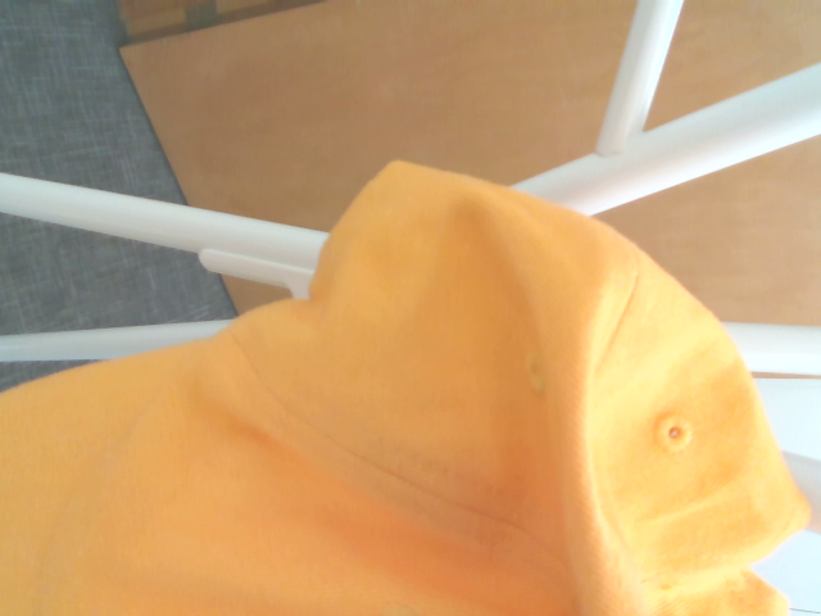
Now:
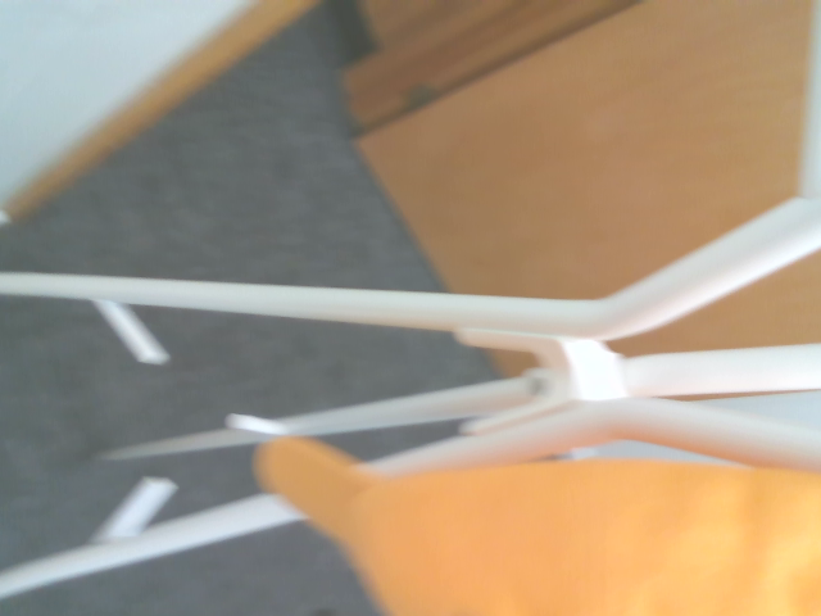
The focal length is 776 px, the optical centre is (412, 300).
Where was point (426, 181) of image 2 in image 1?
[196, 110]
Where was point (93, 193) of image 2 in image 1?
out of view
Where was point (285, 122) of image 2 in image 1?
[38, 6]
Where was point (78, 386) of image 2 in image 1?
out of view
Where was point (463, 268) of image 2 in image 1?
[223, 211]
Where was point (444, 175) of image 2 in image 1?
[216, 108]
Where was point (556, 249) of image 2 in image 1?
[321, 209]
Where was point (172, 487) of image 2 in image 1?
out of view
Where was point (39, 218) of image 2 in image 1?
out of view
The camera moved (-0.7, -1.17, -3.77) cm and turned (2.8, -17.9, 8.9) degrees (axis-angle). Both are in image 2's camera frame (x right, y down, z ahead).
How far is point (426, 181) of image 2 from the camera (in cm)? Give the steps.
Same point in image 1: (196, 110)
Lens distortion: small
With the camera's turn undone = (196, 110) rotated by (-2.8, 17.9, -8.9) degrees = (421, 172)
Disparity in y = 172 - 181 = -9 px, too small to triangulate
Depth: about 194.7 cm
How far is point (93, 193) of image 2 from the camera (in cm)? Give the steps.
Same point in image 1: out of view, so can't triangulate
Depth: about 142.0 cm
